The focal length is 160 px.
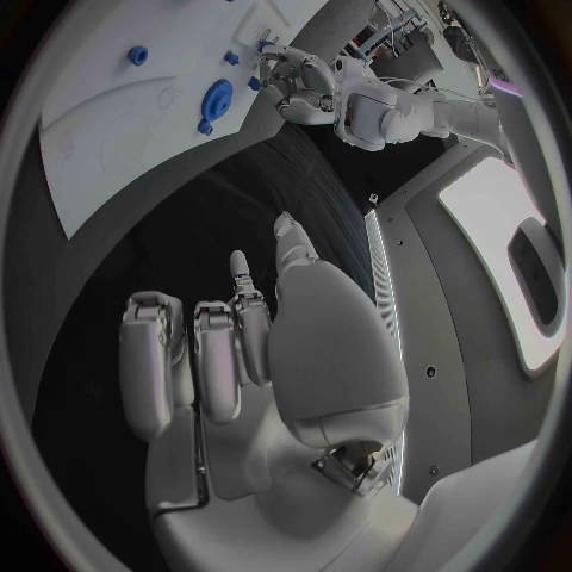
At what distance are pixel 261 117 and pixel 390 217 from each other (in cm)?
262.8

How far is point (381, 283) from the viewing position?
177.6 cm

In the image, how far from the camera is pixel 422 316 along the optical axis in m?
1.141

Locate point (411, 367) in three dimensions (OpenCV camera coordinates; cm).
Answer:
(109.4, 54.9, 102.0)

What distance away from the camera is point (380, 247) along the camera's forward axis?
2.089m

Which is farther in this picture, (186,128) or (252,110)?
(252,110)

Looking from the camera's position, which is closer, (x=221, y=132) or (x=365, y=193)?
(x=221, y=132)

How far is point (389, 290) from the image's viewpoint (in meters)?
1.635

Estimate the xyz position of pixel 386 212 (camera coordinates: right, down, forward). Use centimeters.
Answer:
(182.7, -102.0, 233.0)

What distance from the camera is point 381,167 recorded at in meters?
2.224

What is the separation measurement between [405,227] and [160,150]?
2.597 m

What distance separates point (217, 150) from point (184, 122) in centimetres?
19.0

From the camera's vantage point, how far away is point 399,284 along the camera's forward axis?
153.2 cm

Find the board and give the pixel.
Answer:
[119,132]

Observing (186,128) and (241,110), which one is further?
(241,110)

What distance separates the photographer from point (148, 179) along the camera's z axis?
0.177 metres

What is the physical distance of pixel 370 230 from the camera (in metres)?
2.494

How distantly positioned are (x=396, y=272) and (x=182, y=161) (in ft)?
6.959
